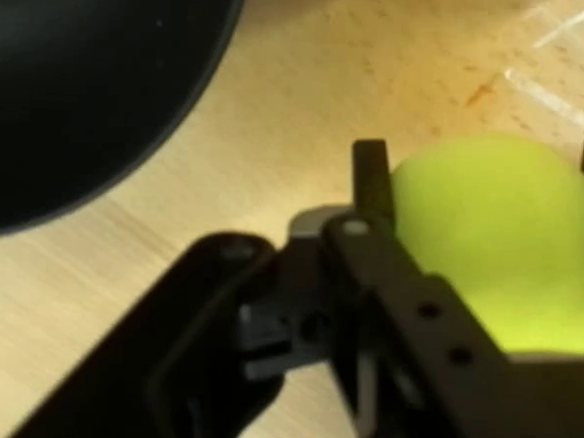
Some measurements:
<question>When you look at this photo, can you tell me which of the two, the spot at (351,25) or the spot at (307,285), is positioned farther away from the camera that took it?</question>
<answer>the spot at (351,25)</answer>
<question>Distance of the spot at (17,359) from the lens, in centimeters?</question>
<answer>about 27.8 cm</answer>
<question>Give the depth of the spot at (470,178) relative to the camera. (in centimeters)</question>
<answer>about 14.5 cm</answer>
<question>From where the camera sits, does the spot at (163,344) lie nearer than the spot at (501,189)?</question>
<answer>yes</answer>
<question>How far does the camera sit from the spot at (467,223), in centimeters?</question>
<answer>about 14.0 cm</answer>
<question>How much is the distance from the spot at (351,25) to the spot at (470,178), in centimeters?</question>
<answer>about 7.2 cm</answer>
